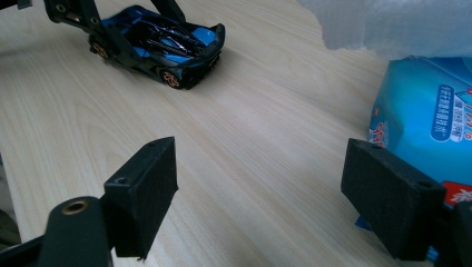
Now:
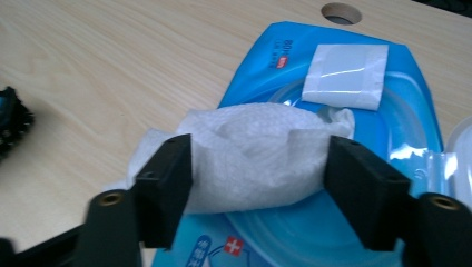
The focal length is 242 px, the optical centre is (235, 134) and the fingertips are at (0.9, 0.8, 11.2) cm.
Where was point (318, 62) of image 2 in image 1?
out of view
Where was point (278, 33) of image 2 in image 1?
out of view
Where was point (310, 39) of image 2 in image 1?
out of view
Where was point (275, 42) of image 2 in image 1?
out of view
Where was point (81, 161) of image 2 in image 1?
[264, 85]
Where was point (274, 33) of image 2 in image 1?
out of view
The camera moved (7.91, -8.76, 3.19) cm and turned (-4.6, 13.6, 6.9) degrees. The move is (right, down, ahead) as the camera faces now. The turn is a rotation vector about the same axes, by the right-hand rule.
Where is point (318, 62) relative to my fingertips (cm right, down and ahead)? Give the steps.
In image 1: out of view, so can't triangulate
Depth ≈ 14.2 cm
Right of the camera = (x − centre x) × depth ÷ focal length = (318 − 235) × 14.2 ÷ 242 = 4.9 cm
Down from the camera = (y − centre y) × depth ÷ focal length = (62 − 134) × 14.2 ÷ 242 = -4.2 cm
From the fingertips = (right, down, depth) − fingertips = (4.9, -4.2, 14.2) − (0.9, 0.8, 11.2) = (4.0, -5.0, 3.0) cm
Between the fingers? no
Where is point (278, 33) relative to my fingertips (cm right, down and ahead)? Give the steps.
In image 1: out of view, so can't triangulate
Depth ≈ 16.7 cm
Right of the camera = (x − centre x) × depth ÷ focal length = (278 − 235) × 16.7 ÷ 242 = 3.0 cm
Down from the camera = (y − centre y) × depth ÷ focal length = (33 − 134) × 16.7 ÷ 242 = -7.0 cm
From the fingertips = (right, down, depth) − fingertips = (3.0, -7.0, 16.7) − (0.9, 0.8, 11.2) = (2.1, -7.8, 5.5) cm
Between the fingers? no
